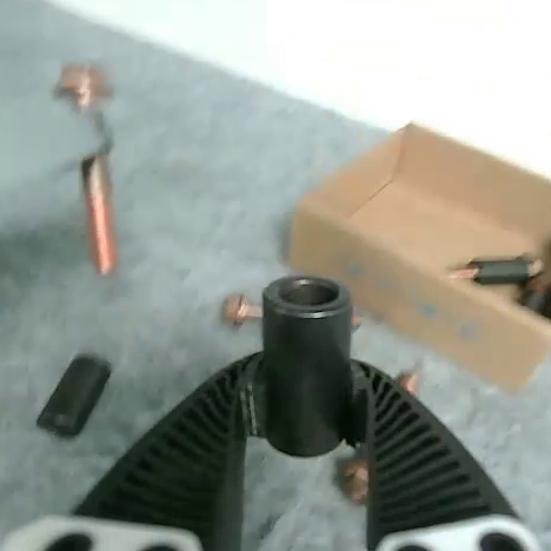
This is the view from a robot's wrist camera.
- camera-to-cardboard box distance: 27.6 cm
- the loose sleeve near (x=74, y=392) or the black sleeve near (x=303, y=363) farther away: the loose sleeve
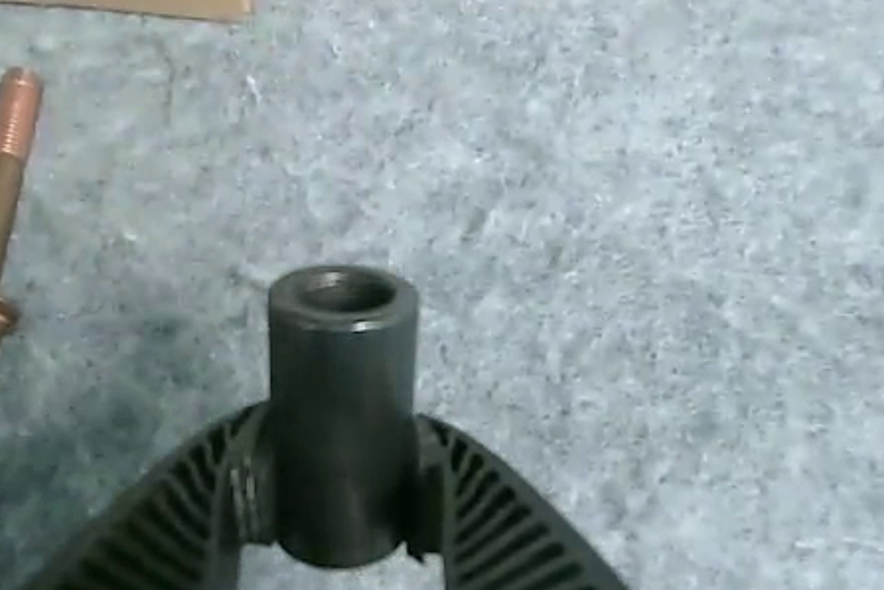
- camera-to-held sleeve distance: 10.8 cm
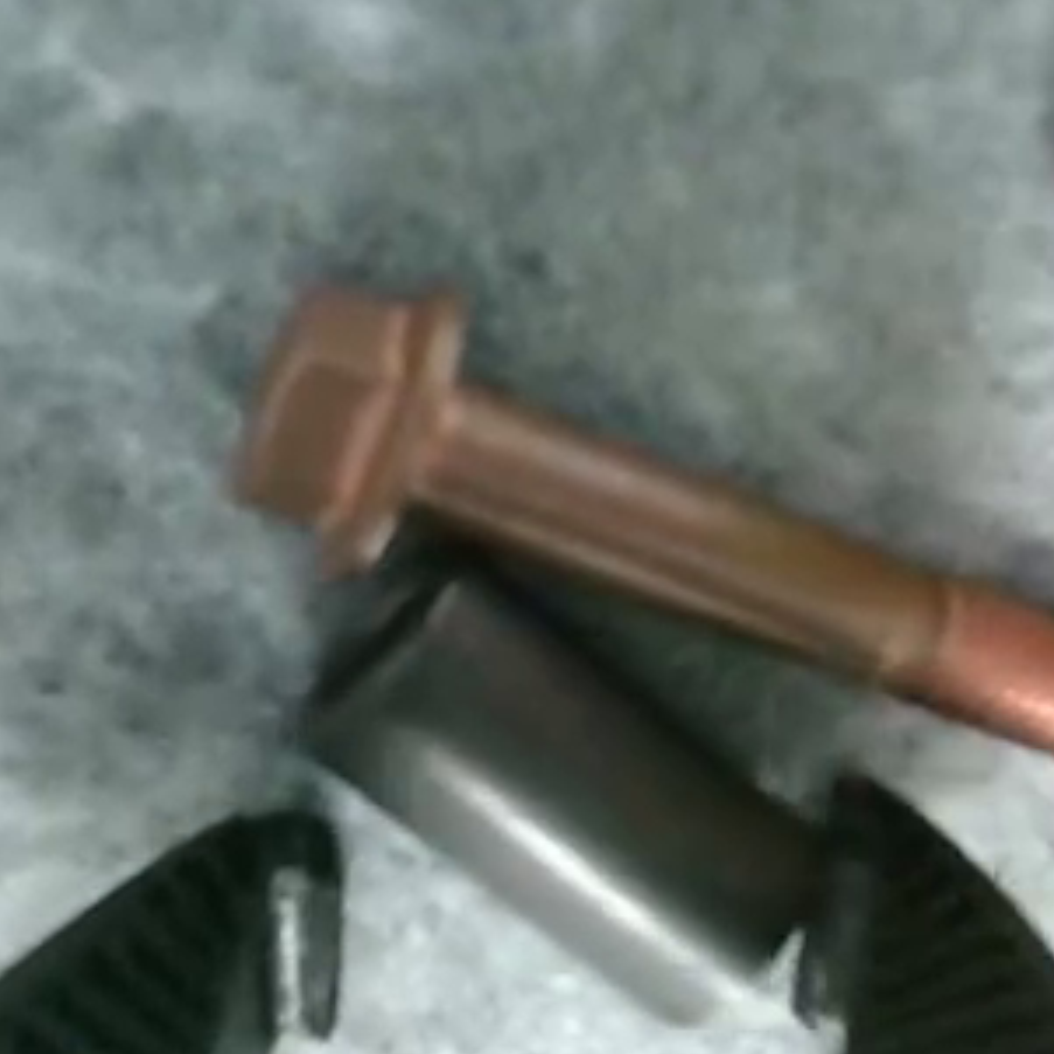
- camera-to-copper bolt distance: 9.5 cm
